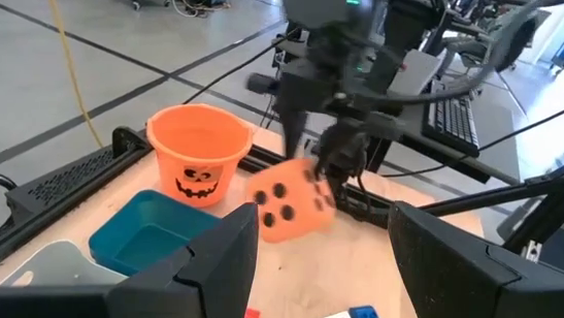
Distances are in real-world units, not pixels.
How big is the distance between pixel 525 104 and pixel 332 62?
4.268 meters

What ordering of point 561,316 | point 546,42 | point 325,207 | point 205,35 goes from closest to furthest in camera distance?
point 561,316, point 325,207, point 205,35, point 546,42

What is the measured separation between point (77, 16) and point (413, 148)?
3598 millimetres

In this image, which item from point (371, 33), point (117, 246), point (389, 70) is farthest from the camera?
point (389, 70)

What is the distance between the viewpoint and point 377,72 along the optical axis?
1.800 ft

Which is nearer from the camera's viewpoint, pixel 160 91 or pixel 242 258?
pixel 242 258

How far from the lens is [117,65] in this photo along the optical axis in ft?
8.779

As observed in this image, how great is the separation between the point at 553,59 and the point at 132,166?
567.6 cm

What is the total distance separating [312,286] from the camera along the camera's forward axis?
0.523m

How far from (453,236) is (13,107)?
245.7 centimetres

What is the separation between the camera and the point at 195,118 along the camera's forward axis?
0.602m

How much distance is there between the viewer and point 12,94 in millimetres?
2025

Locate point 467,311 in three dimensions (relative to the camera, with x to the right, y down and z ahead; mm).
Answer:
(37, 30, 66)

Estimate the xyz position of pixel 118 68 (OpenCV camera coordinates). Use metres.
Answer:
(-1.287, -0.710, 2.634)

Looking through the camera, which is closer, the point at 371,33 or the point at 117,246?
the point at 371,33

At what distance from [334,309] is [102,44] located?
3147 mm

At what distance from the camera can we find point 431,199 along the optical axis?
77.1cm

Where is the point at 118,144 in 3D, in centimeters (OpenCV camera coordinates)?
(-32.7, -3.0, 67.2)

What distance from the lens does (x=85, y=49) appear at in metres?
2.763

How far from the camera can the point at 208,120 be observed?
0.610 meters

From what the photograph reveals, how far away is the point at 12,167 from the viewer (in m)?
1.592

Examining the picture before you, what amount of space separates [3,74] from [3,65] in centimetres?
13.8

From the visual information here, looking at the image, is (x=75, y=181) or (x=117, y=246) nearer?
(x=117, y=246)
